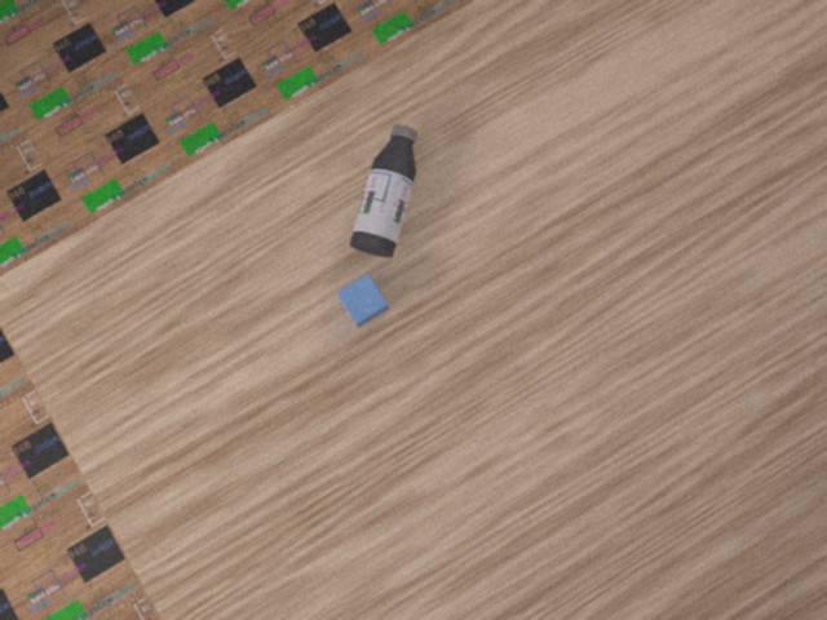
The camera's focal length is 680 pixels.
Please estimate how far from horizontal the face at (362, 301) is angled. ~0°
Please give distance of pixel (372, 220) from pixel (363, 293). ~8 cm
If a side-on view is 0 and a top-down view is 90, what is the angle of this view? ~84°
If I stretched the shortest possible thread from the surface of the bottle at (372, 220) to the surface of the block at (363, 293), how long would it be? ~3 cm
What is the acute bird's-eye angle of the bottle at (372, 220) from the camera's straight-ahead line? ~20°
